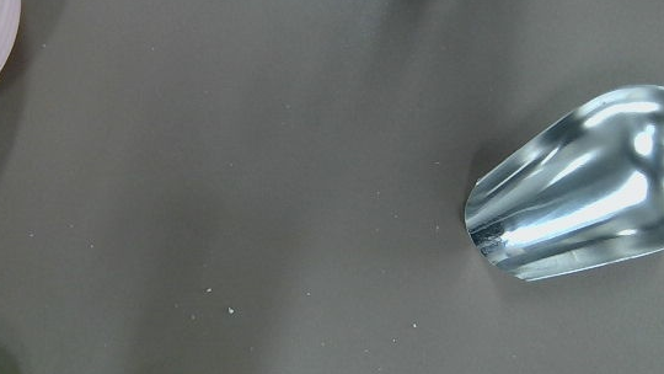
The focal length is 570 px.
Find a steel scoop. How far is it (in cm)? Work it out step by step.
Pixel: (583, 199)
Edge pixels: (560, 119), (597, 265)
Apparent size = √((597 − 560)² + (265 − 119)²) = 151 px
Physical size ≈ 9.2 cm
Depth = focal length × physical size ÷ apparent size = 570 × 9.2 ÷ 151 = 34.7 cm
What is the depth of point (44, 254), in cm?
37.3
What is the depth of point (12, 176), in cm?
37.9
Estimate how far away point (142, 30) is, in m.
0.387
